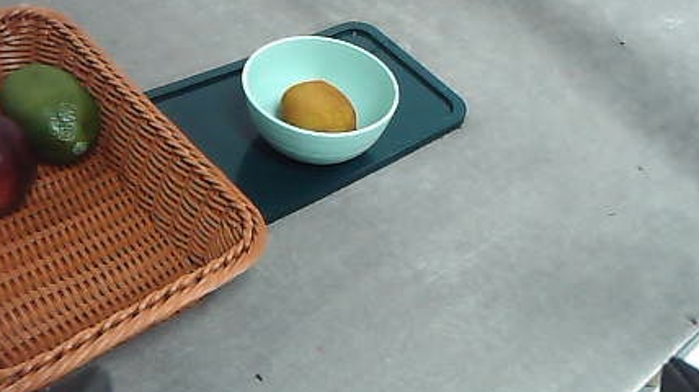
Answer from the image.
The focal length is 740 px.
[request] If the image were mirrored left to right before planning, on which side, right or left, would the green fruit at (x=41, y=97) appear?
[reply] Right.
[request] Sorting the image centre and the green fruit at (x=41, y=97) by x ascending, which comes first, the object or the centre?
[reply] The object.
